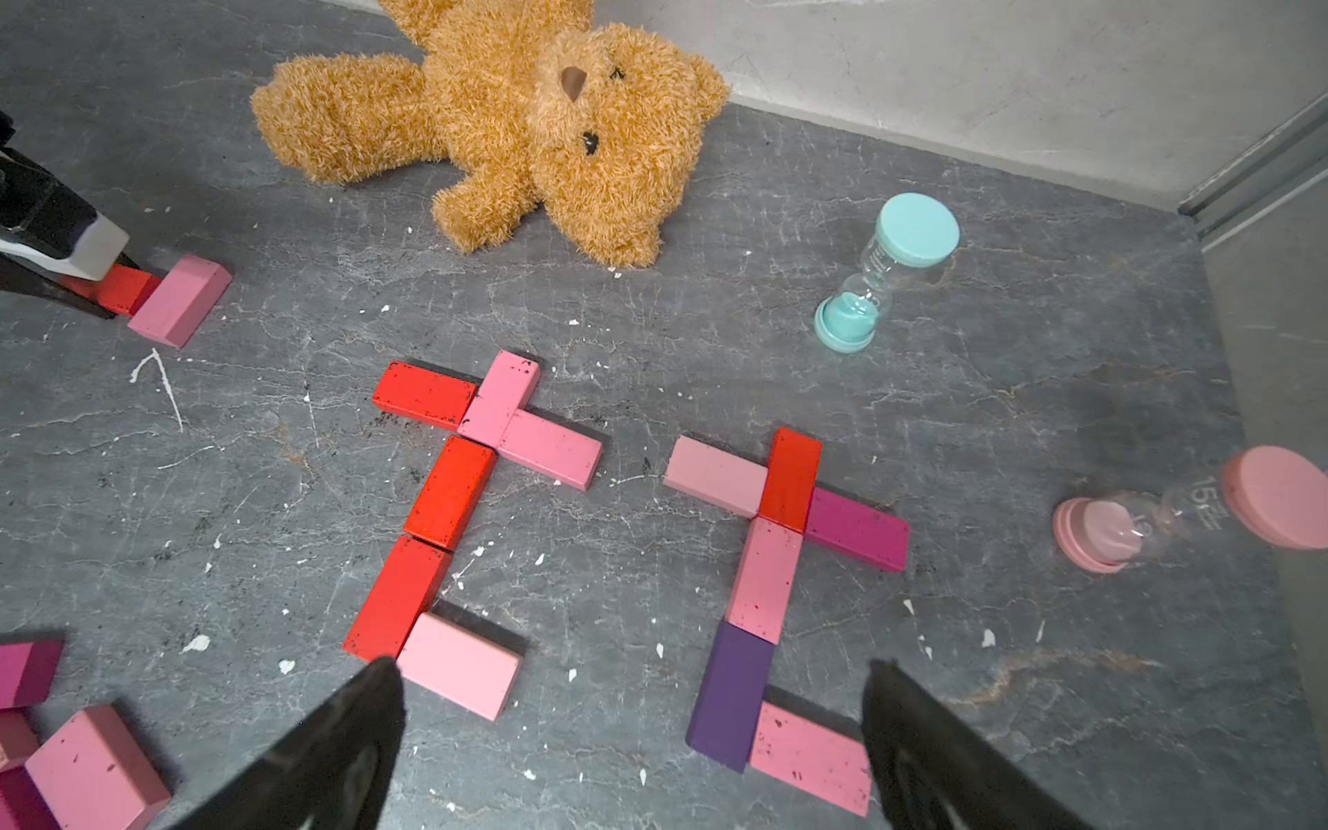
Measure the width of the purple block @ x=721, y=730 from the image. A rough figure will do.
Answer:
3 centimetres
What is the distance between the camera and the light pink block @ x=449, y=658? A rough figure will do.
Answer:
25 centimetres
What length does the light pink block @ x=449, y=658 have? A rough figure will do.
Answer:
6 centimetres
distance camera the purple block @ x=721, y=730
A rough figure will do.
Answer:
24 centimetres
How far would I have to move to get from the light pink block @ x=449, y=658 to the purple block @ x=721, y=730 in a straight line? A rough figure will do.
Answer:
15 centimetres
